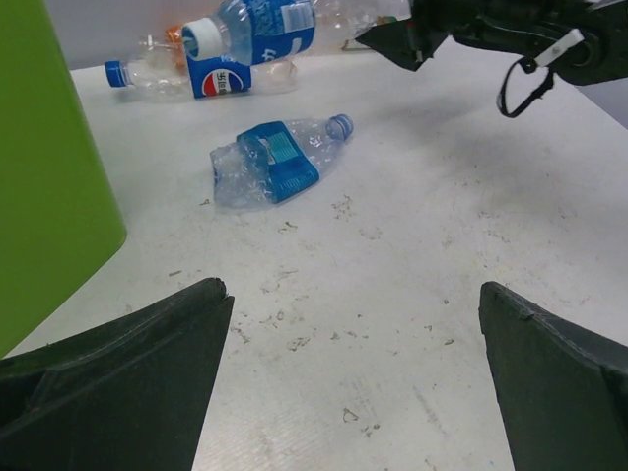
> I'm about to grab the bottle located at [280, 156]. How wide is it? Use a full sentence.
Side to side, the width of the bottle located at [280, 156] is about 9.3 cm.
> What's the camera's distance to the bottle located at [280, 156]? Use a full sentence.
The camera depth at the bottle located at [280, 156] is 48.8 cm.
